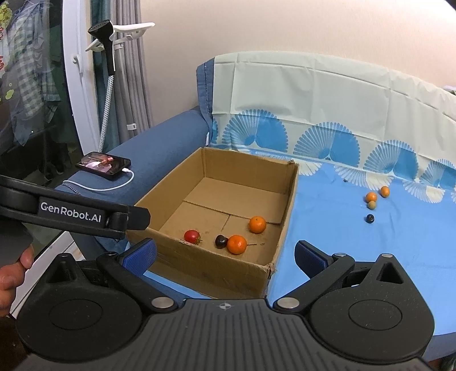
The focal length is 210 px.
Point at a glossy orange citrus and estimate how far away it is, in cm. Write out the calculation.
Position in the image: (236, 245)
Opposite edges: (227, 241), (246, 247)
Apparent span = √((246 − 227)² + (247 − 241)²) = 20 px
Actual span ≈ 3.8 cm
Distance = focal length × actual span ÷ apparent span = 210 × 3.8 ÷ 20 = 39.9 cm
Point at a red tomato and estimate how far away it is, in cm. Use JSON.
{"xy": [192, 236], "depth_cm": 42.8}
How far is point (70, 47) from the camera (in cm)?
70.8
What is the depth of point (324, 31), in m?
0.637
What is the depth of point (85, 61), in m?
0.798
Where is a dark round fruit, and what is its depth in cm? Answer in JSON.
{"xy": [221, 240], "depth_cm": 42.2}
